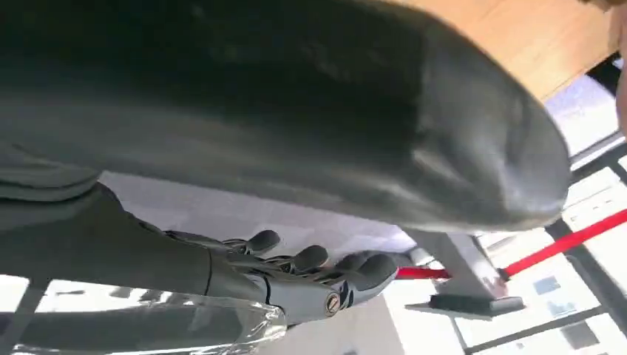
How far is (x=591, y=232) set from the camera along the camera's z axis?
1.227 m

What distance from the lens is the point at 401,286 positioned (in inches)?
121.93

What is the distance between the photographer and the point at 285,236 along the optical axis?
239.7cm

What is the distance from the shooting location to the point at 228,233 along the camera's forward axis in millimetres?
2129

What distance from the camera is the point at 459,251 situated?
117.5cm
